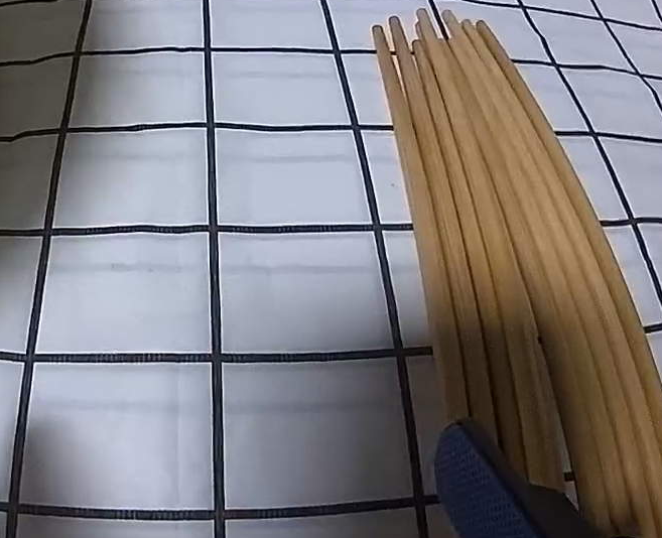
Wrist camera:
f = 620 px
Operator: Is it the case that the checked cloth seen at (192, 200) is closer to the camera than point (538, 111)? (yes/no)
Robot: Yes.
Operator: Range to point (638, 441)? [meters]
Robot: 0.15 m.
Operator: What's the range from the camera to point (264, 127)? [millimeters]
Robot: 192 mm.
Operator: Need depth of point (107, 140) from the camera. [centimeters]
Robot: 18 cm.
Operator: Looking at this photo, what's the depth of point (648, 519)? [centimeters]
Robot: 14 cm.
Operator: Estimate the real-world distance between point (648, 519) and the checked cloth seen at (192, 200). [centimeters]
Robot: 16 cm.
